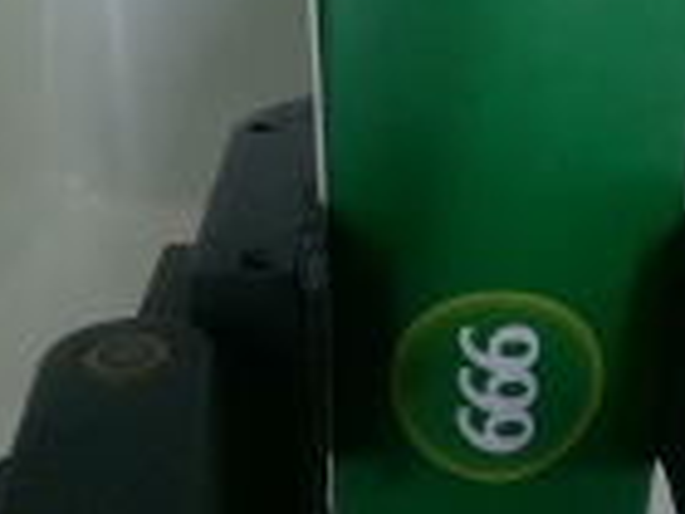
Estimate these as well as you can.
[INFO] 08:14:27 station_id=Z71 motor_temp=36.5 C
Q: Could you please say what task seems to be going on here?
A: The gripper seems to be grasping a package, or getting ready to pick it up.
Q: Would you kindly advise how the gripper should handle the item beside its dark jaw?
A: Please hold it by its flat sides with gentle, even pressure so that it isn't crushed.
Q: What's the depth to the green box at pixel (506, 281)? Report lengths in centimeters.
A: 9 cm
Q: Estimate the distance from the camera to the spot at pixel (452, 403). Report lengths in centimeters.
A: 9 cm
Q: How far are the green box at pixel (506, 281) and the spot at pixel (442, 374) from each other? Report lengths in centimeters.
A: 1 cm
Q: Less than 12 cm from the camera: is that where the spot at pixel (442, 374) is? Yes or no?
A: yes
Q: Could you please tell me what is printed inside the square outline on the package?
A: The outline is actually rounded like an oval rather than square, and it has white digits inside it.
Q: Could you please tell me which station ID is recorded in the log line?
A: Station ID Z71
